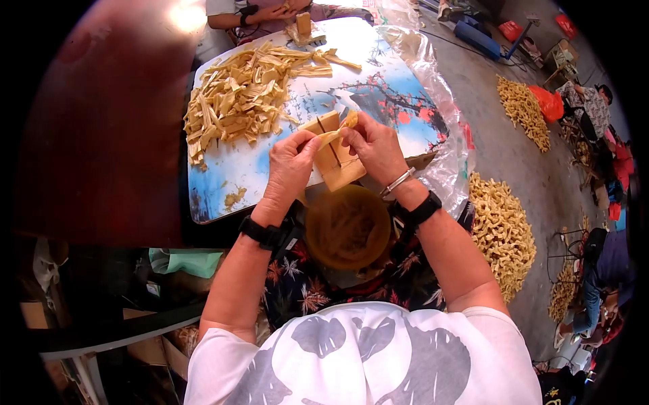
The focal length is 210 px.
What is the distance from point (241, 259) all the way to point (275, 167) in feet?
0.445

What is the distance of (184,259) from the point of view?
545 mm

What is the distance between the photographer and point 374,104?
38.5 cm

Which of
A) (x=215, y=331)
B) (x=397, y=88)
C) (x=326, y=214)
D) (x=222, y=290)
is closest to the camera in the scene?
(x=215, y=331)

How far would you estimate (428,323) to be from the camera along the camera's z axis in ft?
0.770

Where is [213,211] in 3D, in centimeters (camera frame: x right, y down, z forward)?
(-22.8, -1.9, 38.7)

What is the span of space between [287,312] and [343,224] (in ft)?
1.249

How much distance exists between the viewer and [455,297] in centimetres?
26.5

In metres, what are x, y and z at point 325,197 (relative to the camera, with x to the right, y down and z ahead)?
(0.003, -0.074, 0.678)

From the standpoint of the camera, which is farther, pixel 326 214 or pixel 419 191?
pixel 326 214

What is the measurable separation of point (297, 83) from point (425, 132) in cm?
31.0

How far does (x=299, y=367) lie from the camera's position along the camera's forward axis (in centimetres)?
18.3

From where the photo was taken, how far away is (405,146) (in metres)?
0.368

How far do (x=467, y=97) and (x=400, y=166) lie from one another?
1.091 meters

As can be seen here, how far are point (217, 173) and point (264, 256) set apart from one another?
0.777 ft

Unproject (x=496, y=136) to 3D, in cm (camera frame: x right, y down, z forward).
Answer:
(94.3, -46.2, 77.7)

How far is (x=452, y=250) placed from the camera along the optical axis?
0.250 m

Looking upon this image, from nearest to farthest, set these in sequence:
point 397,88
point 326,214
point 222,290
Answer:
point 222,290, point 397,88, point 326,214

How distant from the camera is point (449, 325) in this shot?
0.203 meters

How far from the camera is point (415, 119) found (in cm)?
37.4

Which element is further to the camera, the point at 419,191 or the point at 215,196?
the point at 215,196

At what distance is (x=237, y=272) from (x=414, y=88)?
0.522m
